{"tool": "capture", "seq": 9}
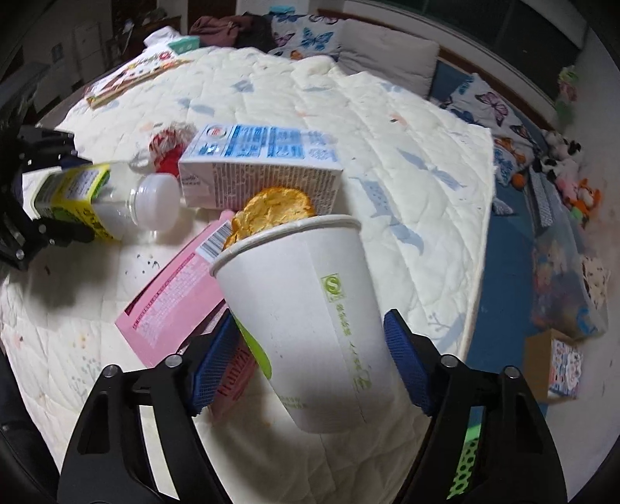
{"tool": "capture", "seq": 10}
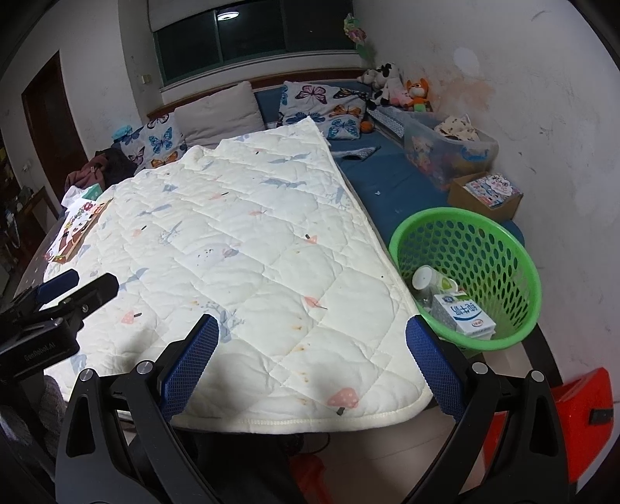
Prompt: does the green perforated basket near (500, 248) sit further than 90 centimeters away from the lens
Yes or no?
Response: no

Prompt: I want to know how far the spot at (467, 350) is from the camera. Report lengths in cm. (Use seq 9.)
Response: 15

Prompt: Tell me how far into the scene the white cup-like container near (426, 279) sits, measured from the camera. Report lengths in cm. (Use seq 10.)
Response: 42

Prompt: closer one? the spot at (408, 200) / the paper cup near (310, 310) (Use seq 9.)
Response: paper cup near (310, 310)

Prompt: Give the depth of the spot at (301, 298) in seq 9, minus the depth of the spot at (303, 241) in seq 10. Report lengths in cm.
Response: -23

